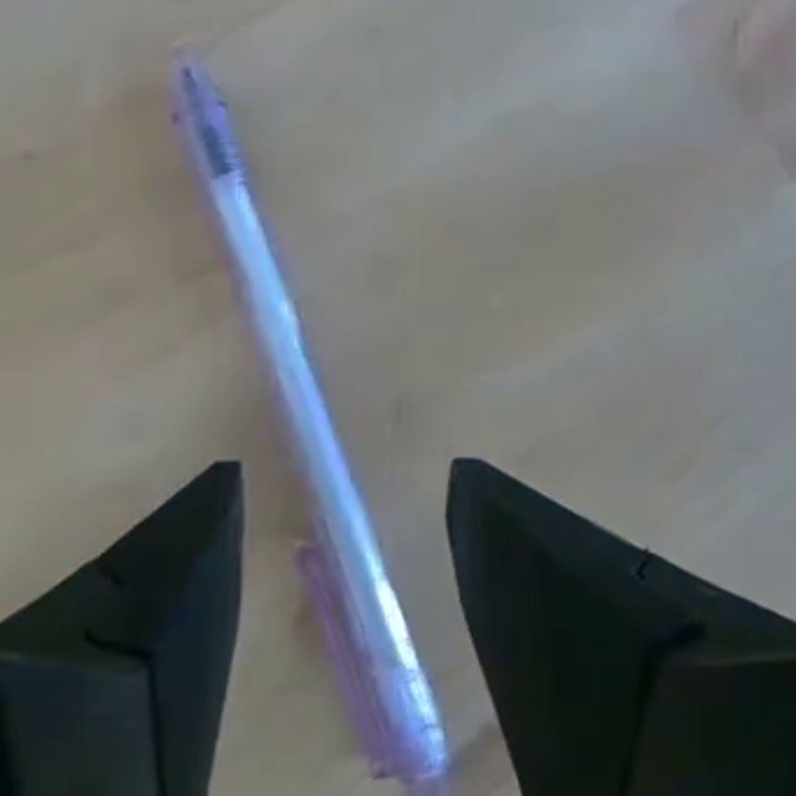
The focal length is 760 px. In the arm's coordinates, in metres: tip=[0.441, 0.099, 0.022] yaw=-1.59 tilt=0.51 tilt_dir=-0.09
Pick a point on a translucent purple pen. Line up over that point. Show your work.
Translucent purple pen: at (288, 376)
Where the gripper would land: (342, 497)
Gap right in the image ≈ -0.009 m
Gap up in the image ≈ 0.022 m
Image right, in the arm's axes = (cos(yaw), sin(yaw)) = (cos(-1.59), sin(-1.59)) = (-0.019, -1.000)
Image up, in the arm's axes = (-sin(yaw), cos(yaw)) = (1.000, -0.019)
Move = gap right · image right + gap up · image up = -0.009 · (-0.019, -1.000) + 0.022 · (1.000, -0.019) = (0.022, 0.009) m
Target = tip + move = (0.441, 0.099) + (0.022, 0.009) = (0.463, 0.108) m
Distance to move = √(0.022² + 0.009²) = 0.024 m
Lined up already (within 0.02 m)? 0.024 ≥ 0.02, so no
